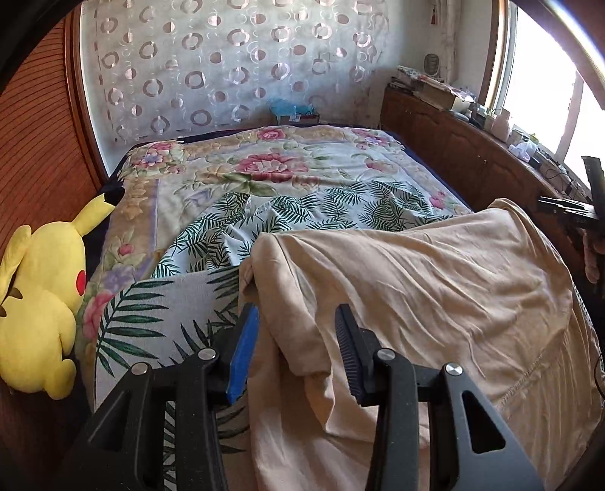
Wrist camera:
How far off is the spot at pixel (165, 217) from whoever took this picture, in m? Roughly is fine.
0.59 meters

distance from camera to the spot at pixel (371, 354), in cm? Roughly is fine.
8 centimeters

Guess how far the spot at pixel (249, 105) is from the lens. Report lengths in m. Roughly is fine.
1.48 meters

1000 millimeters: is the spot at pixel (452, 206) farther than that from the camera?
no

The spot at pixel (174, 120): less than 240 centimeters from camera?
yes

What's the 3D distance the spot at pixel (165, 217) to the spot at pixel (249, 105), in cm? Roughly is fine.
135 centimeters

